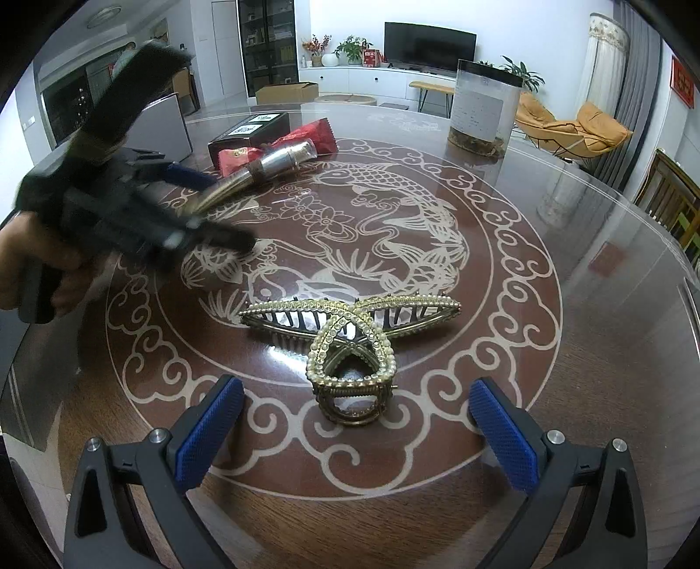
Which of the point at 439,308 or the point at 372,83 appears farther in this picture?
the point at 372,83

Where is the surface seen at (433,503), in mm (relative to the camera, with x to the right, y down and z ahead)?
(29, 73, 73)

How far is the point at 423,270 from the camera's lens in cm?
13.8

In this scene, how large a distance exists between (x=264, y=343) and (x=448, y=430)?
8.5 centimetres

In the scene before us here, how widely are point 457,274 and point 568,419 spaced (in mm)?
96

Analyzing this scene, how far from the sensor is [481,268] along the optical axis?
0.139 meters

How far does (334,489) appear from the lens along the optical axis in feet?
0.255

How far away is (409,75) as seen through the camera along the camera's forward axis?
1.769m

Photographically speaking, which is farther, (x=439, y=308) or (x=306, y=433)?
(x=439, y=308)

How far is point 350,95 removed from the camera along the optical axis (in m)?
2.089

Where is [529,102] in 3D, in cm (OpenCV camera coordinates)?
(124.7, -139.8, 120.3)

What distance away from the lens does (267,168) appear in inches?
7.25

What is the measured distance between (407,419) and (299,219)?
13.1 centimetres

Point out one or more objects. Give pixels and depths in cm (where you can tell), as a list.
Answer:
- big round brown desk (591, 394)
- tall clear jar (481, 110)
- gold hair clip (350, 337): 11.4 cm

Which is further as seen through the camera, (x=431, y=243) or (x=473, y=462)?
(x=431, y=243)

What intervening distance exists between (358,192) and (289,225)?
0.190 feet

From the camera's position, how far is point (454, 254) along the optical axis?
145mm

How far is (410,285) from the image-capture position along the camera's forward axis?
132mm
